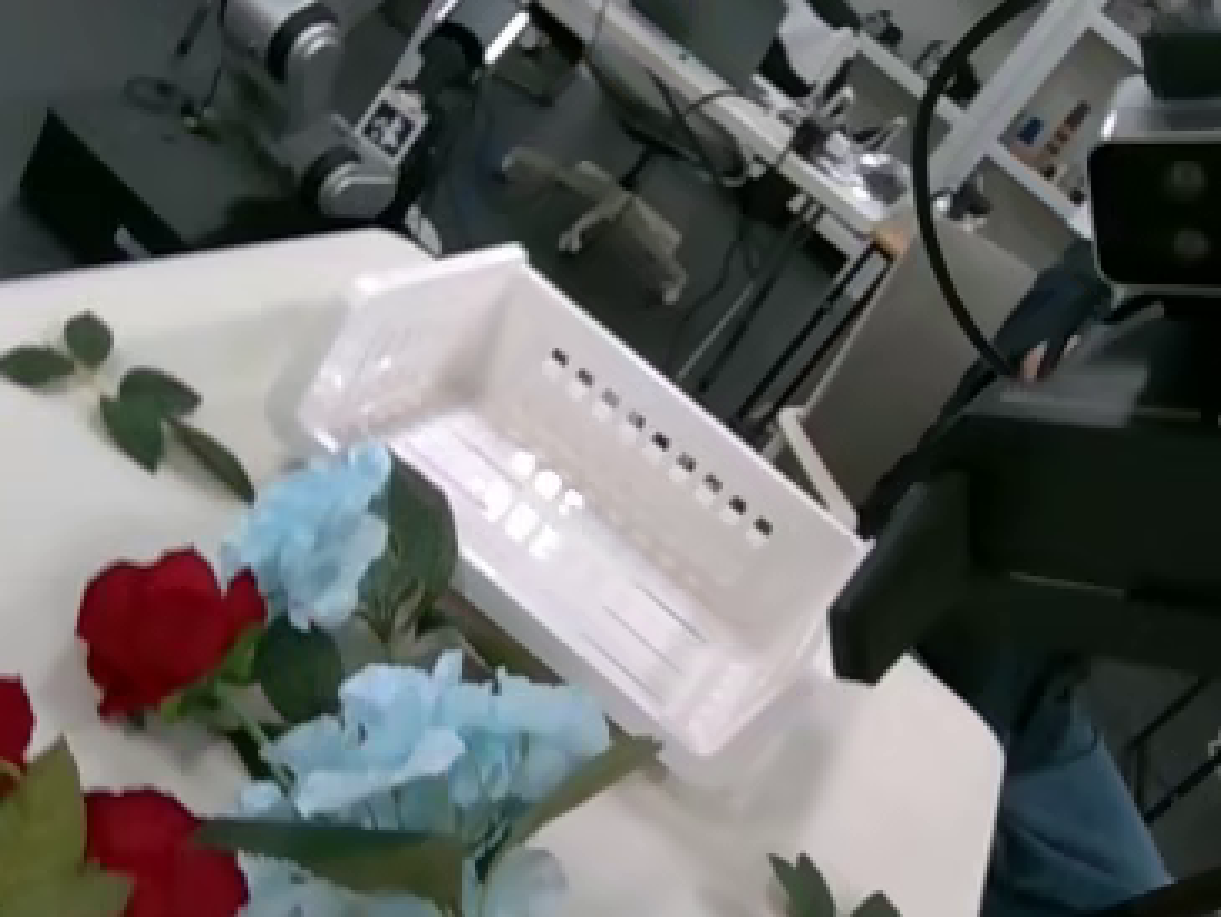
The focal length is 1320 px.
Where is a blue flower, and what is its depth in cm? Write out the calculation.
Pixel: (309, 547)
Edges: (272, 605), (370, 445)
Size in pixels = √((370 − 272)² + (605 − 445)²) = 188 px
True size ≈ 9.8 cm
Depth = focal length × true size / size in pixels = 1320 × 9.8 / 188 = 68.8 cm
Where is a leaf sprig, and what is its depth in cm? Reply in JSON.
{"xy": [142, 413], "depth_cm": 75.0}
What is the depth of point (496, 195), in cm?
378.9
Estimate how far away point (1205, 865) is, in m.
3.462
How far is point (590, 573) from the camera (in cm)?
92.3
